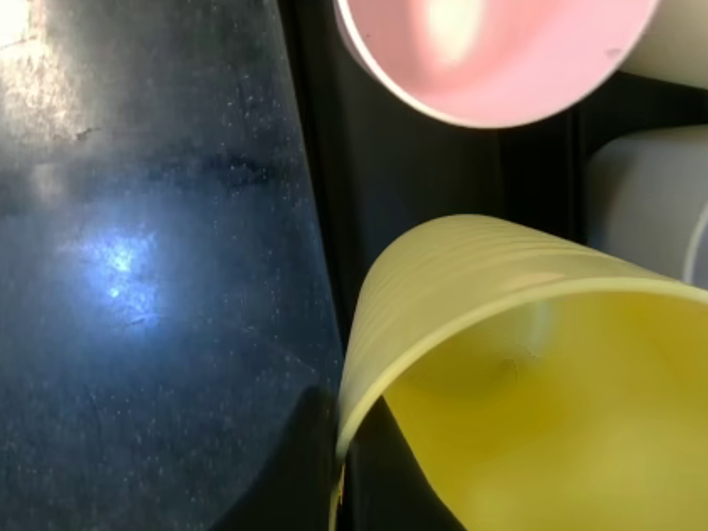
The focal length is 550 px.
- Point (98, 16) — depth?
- The depth is 18.4 centimeters.
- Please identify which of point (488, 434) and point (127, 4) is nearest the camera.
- The nearer one is point (488, 434).
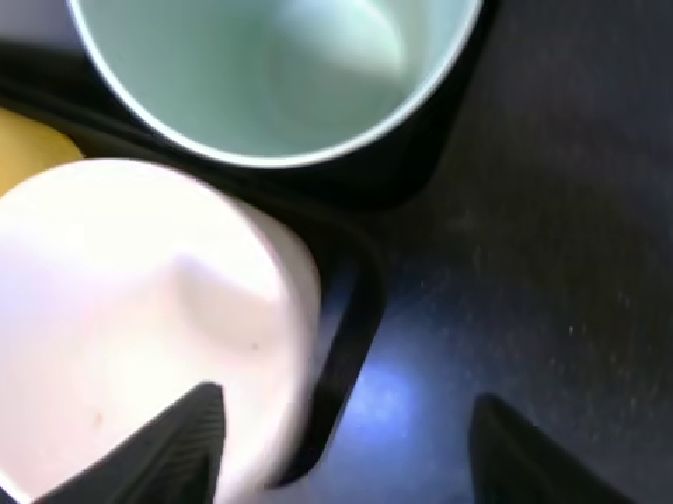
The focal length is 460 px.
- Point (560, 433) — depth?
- The depth is 16.0 centimeters.
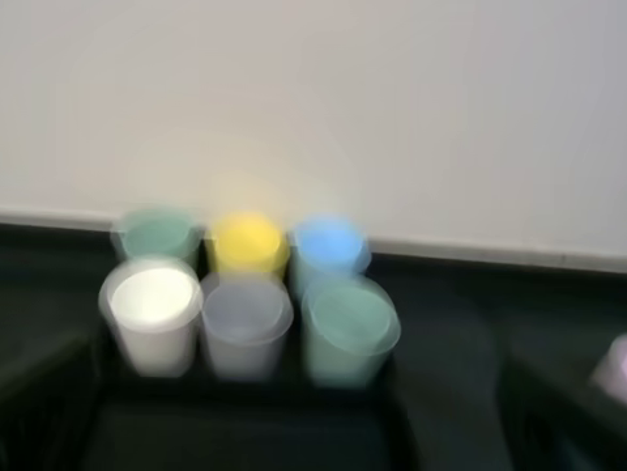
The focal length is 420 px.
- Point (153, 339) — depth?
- The depth is 32.9 centimeters.
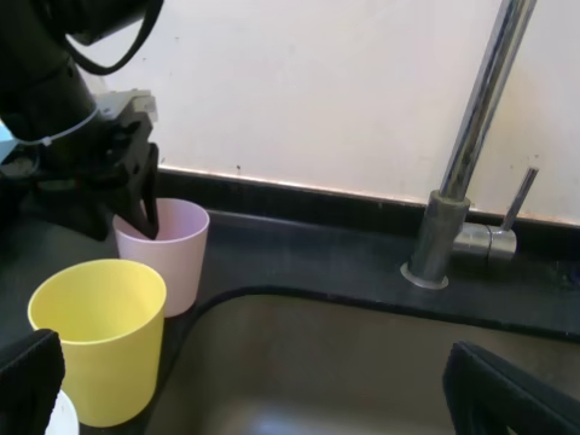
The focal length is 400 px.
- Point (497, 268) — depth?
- The depth is 46.1 centimeters.
